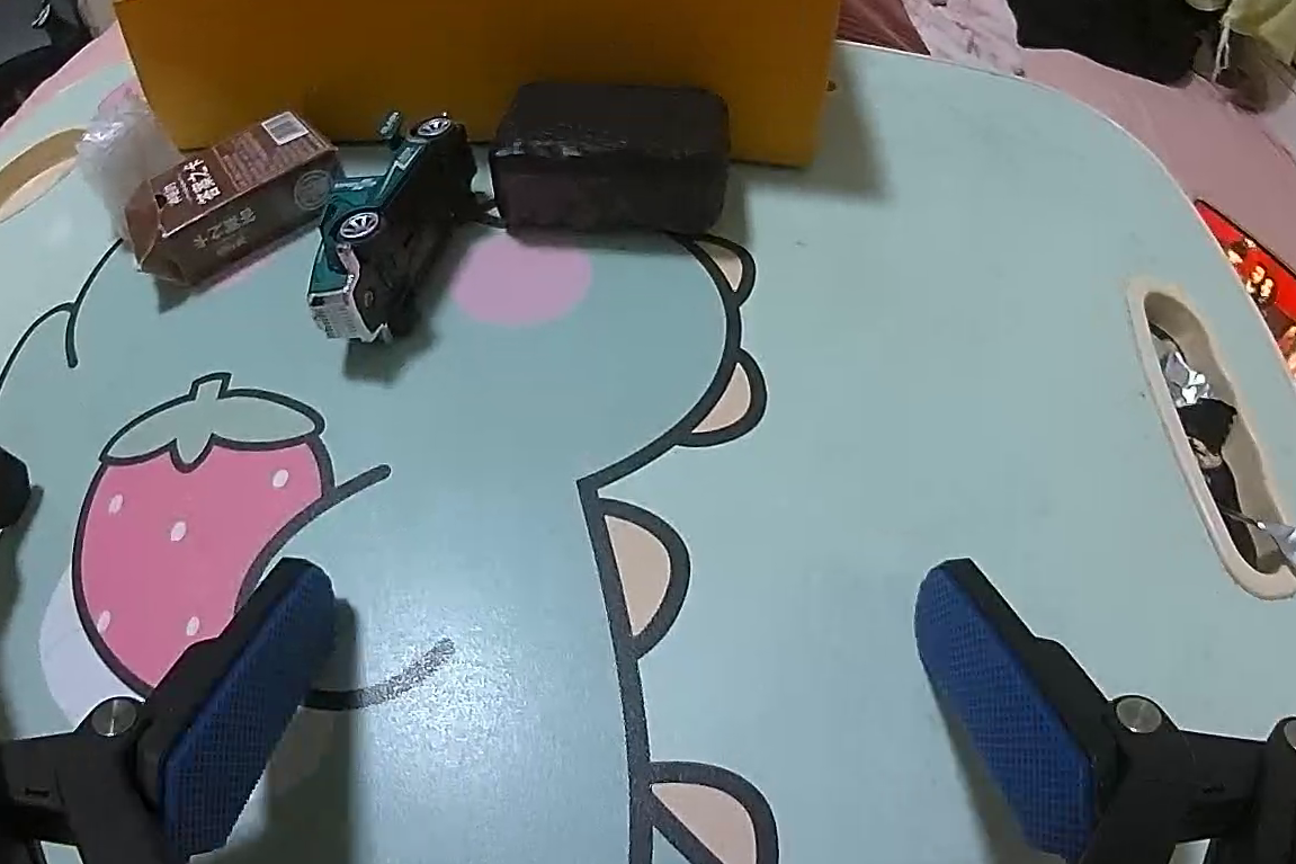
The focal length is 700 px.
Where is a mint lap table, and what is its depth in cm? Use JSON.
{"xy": [909, 348], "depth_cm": 14.9}
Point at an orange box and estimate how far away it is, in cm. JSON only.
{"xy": [492, 33], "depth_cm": 16.8}
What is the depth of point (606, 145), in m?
0.16
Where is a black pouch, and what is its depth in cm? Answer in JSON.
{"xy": [616, 157], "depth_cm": 15.6}
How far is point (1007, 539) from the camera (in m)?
0.12
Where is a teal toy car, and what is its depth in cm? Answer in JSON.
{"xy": [391, 224], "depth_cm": 14.1}
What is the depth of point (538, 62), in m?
0.17
